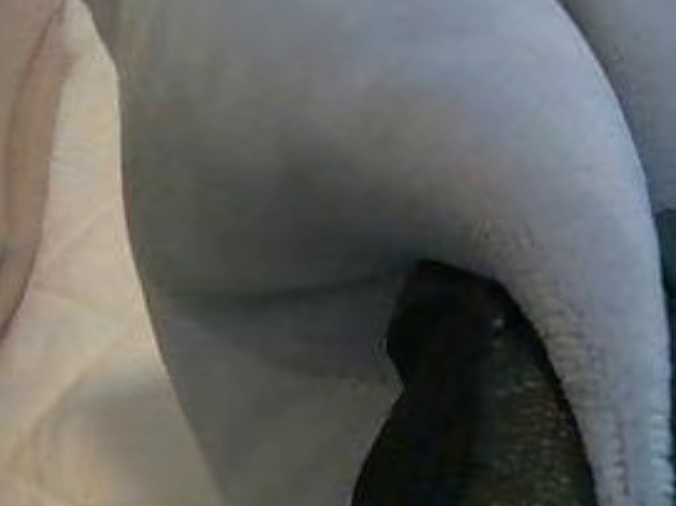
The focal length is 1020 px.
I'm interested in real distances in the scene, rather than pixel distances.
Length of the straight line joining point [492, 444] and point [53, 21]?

I'd say 32.2 inches.

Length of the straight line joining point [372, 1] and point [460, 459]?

I'd say 2.1 inches.

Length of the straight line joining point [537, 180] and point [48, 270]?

I'd say 20.6 inches.

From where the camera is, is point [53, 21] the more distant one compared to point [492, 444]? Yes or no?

Yes.

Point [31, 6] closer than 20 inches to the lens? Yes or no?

No.

